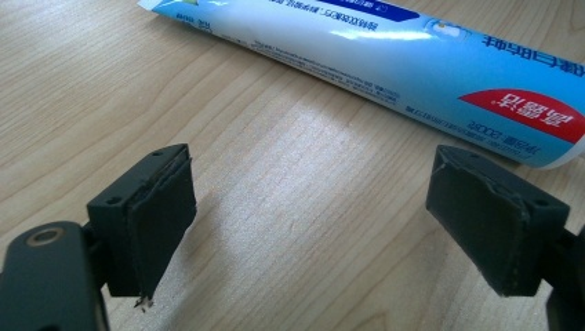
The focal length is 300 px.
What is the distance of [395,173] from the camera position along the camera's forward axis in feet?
0.40

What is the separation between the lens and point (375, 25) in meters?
0.11

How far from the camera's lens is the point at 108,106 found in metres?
0.13

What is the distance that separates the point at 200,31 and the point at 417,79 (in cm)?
10.8

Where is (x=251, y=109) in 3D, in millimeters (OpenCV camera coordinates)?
(-18, -25, 133)

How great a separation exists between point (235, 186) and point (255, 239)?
2.2cm

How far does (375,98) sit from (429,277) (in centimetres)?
7.2

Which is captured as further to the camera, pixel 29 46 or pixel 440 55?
pixel 29 46

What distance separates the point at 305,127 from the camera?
0.427 feet

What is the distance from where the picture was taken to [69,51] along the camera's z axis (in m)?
0.14

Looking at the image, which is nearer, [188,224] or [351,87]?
[188,224]

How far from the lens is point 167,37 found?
0.488 ft

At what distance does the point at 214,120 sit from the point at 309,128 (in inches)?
1.63

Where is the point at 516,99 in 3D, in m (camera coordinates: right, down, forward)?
(0.075, -0.022, 0.100)

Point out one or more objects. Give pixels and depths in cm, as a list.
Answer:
- toothpaste tube [387,62]: 11.2 cm

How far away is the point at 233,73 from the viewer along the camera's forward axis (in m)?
0.14

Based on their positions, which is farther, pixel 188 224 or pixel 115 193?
pixel 188 224

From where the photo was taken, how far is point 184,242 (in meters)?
0.11
